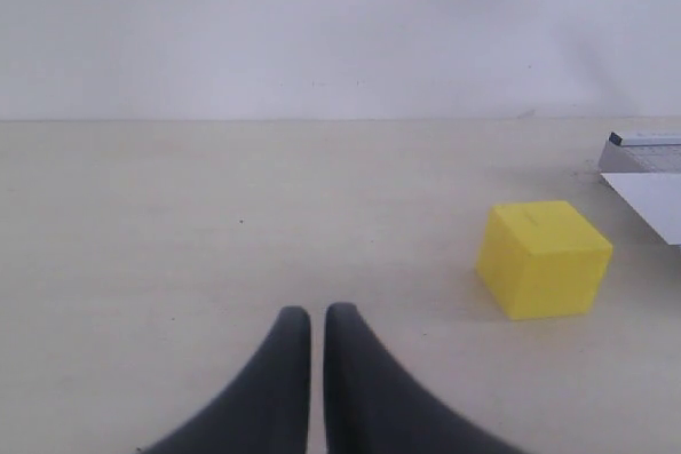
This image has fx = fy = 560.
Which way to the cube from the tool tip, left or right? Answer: Right.
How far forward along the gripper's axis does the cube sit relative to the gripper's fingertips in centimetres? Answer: 23.2cm.
